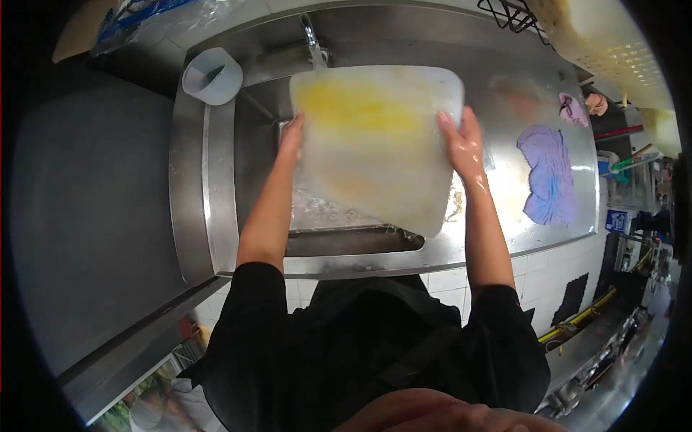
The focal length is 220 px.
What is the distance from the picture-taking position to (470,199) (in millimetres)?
332

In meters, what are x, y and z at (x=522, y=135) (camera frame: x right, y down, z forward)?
(0.540, -0.229, 0.505)

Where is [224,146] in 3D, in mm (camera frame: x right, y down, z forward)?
(-368, -181, 559)

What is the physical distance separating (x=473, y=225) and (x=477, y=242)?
0.03m

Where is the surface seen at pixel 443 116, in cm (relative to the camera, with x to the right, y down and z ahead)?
(14.5, -14.3, 30.1)

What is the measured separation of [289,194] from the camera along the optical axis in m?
0.46

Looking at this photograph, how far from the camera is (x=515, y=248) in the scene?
1.742ft

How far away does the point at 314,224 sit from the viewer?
922 mm

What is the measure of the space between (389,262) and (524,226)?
451mm

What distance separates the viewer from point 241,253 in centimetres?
34.5

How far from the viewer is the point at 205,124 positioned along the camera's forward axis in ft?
1.81

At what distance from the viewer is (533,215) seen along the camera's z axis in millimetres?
519

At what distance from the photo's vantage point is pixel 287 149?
1.538ft

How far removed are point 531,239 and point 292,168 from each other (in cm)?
73.9

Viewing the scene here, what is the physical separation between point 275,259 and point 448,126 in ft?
1.17

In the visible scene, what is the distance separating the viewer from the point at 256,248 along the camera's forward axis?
1.145 feet
